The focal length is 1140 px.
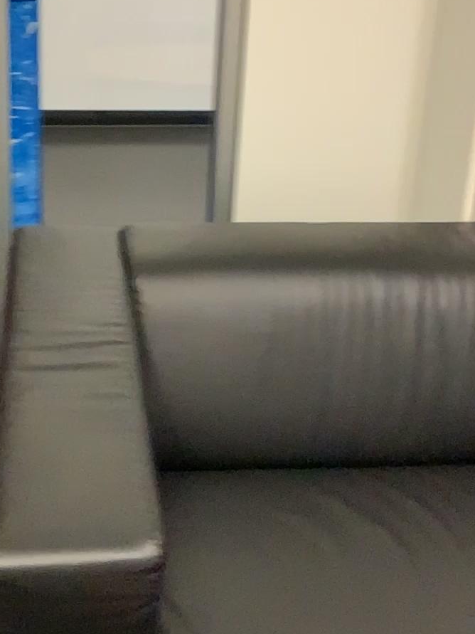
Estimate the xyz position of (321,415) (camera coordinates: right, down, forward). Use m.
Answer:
(0.13, 0.15, 1.80)

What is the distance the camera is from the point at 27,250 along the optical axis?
175 cm

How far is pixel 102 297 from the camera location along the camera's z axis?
1681mm

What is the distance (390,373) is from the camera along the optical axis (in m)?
1.81

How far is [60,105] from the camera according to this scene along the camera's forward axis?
4.27m

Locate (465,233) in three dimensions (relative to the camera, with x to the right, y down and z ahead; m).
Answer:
(0.38, -0.14, 1.91)

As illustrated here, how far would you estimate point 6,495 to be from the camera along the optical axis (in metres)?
1.27

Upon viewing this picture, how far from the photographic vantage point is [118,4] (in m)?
4.15

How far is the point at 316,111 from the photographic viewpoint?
2144mm

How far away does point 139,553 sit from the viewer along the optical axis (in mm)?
1211

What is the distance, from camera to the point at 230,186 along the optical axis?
2177mm

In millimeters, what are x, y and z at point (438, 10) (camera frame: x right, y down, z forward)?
(363, -553, 2029)
